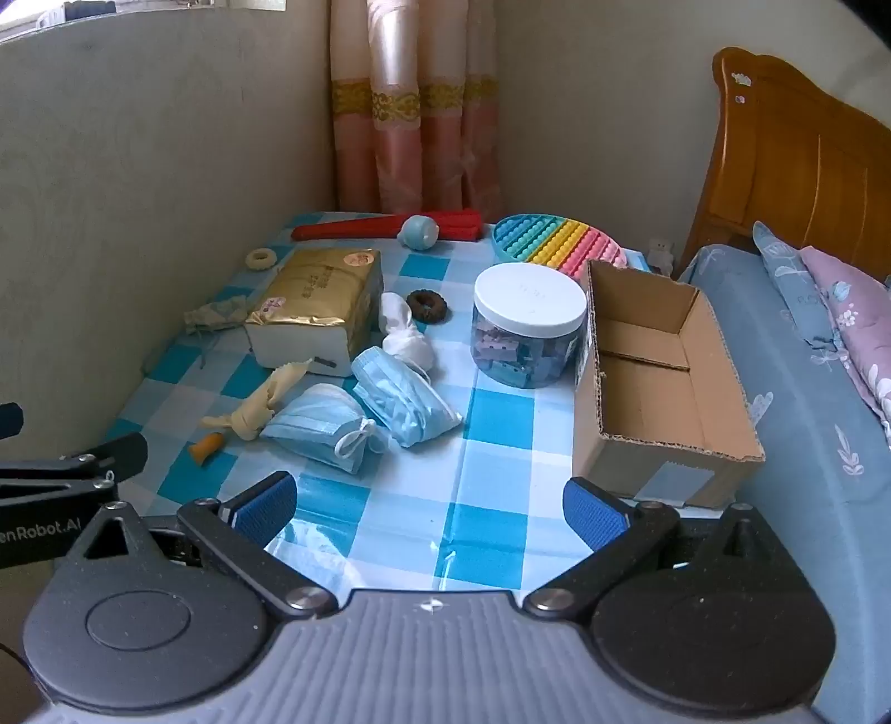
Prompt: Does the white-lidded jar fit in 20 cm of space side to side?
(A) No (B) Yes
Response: B

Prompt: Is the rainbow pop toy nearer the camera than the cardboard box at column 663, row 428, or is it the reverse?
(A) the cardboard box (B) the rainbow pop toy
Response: A

